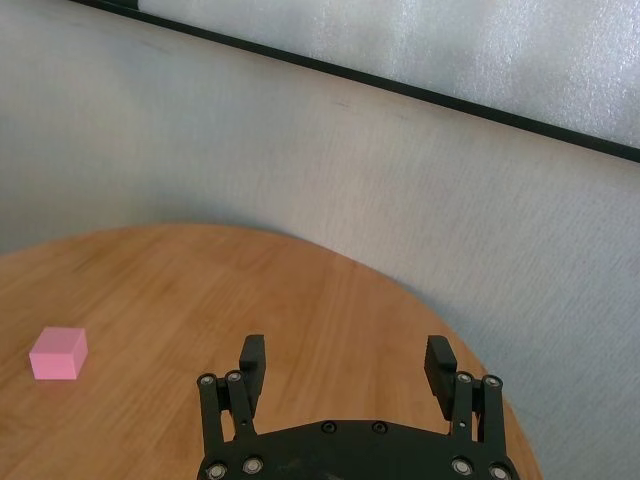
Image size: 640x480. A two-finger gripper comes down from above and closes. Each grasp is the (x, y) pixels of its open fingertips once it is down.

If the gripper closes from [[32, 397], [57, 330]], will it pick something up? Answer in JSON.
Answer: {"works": true}

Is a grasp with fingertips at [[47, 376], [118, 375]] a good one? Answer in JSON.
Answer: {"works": false, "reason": "finger_hits_object"}

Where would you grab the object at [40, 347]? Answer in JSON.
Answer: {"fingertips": [[27, 359], [96, 361]]}

